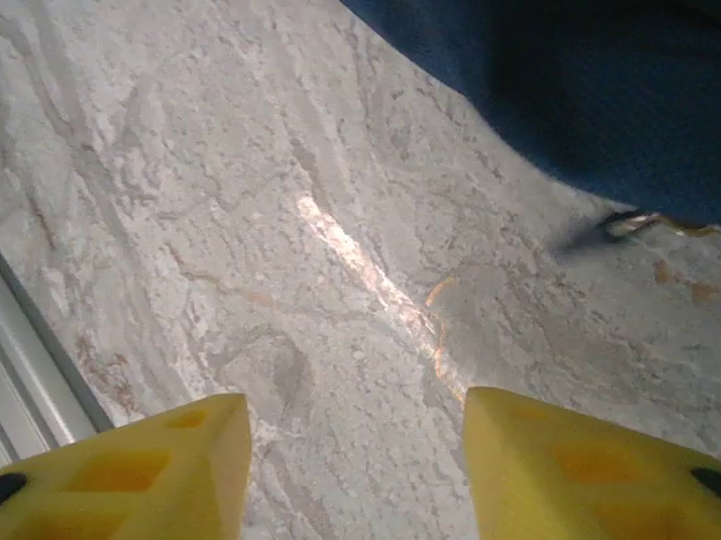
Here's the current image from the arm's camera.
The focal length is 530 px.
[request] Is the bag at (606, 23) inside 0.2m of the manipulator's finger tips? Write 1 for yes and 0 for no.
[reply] 1
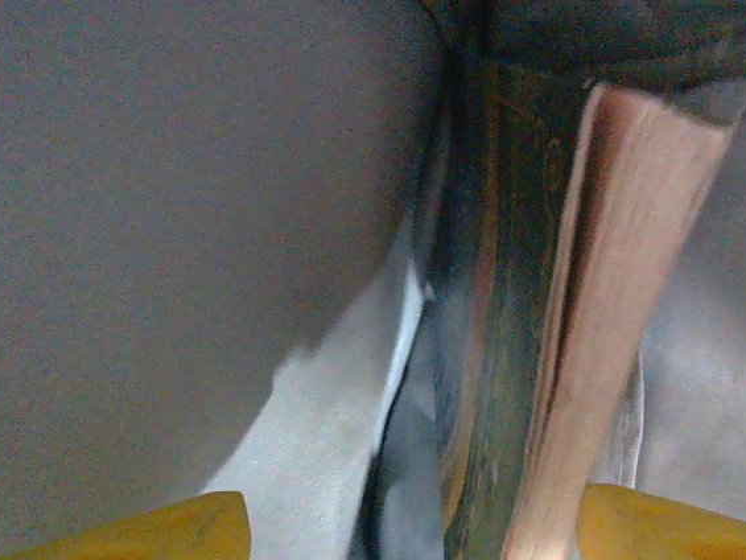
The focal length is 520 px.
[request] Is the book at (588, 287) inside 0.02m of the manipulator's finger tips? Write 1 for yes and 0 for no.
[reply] 0
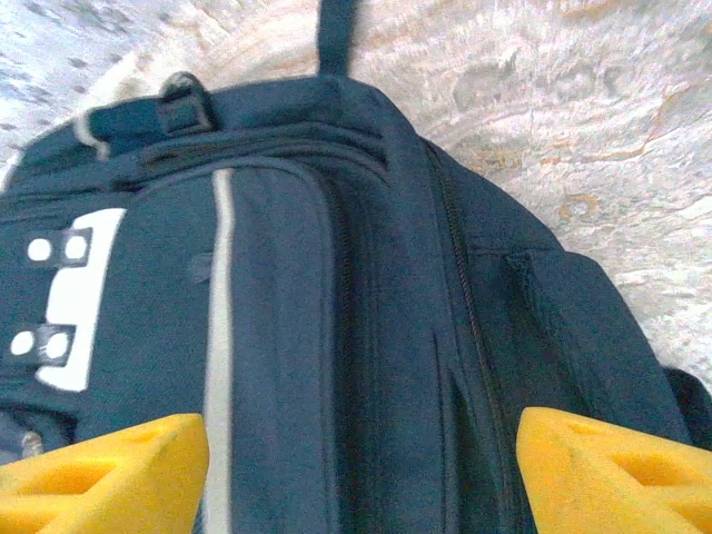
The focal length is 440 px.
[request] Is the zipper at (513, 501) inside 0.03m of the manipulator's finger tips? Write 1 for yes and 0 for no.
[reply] 0
